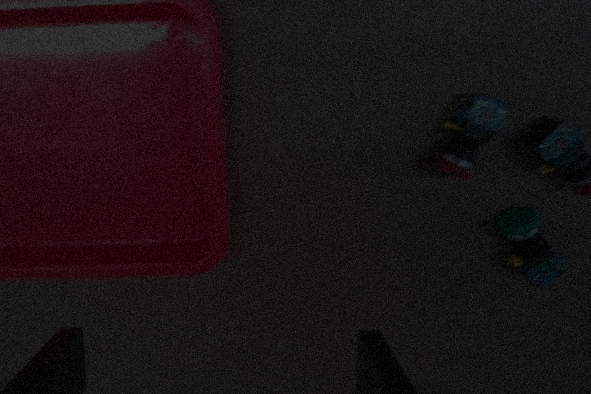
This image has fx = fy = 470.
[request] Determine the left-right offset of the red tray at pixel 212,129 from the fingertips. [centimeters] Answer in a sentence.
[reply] The left-right offset of the red tray at pixel 212,129 with respect to the end effector is 2.4 cm left.
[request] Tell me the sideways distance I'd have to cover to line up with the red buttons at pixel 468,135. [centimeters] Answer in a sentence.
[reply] Seen from the wrist camera, the red buttons at pixel 468,135 are offset from the fingertips by 20.9 cm right.
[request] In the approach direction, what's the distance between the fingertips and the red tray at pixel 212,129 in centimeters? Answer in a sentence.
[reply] In the gripper's forward direction, the gap from the tips to the red tray at pixel 212,129 measures 26.0 cm.
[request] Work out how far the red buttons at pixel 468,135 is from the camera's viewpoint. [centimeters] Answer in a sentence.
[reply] From where the picture was taken, the red buttons at pixel 468,135 are about 42.2 cm away.
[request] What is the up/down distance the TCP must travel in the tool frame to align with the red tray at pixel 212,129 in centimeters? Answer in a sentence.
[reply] According to the wrist camera, the red tray at pixel 212,129 sits relative to the claw's center line at 8.7 cm up.
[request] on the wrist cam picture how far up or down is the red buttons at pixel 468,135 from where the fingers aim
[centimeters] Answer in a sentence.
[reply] The gripper's vertical error to the red buttons at pixel 468,135, expressed in its own frame, is 8.2 cm up.
